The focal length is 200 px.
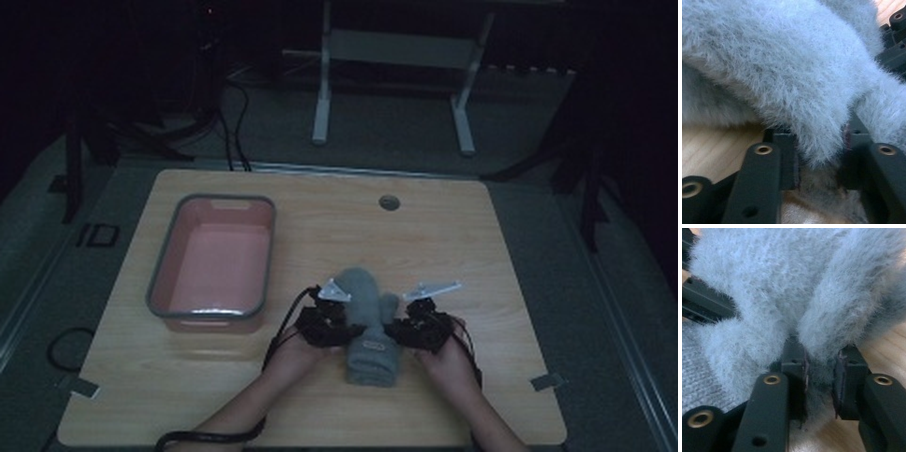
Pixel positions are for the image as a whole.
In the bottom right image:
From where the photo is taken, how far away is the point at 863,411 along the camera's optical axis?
0.072 meters

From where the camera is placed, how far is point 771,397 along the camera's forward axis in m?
0.062

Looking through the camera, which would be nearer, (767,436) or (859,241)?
(767,436)

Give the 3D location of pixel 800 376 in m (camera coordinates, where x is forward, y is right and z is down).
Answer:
(0.076, 0.002, 0.014)

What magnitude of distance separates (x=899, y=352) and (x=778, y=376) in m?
0.076

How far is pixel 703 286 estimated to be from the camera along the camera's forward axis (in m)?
0.116

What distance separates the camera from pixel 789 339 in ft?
0.307

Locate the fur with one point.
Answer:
(799, 279)

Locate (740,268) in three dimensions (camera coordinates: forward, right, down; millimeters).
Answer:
(108, -29, -38)

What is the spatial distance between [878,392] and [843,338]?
0.029 m

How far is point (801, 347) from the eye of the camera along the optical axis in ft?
0.286

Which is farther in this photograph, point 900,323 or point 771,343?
point 900,323

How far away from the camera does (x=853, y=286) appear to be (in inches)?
3.07

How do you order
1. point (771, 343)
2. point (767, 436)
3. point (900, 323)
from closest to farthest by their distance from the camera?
1. point (767, 436)
2. point (771, 343)
3. point (900, 323)

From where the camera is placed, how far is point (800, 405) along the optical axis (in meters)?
0.078

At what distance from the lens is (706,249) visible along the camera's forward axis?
0.111 metres

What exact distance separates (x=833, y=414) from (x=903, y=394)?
3.7cm

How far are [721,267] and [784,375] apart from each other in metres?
0.074
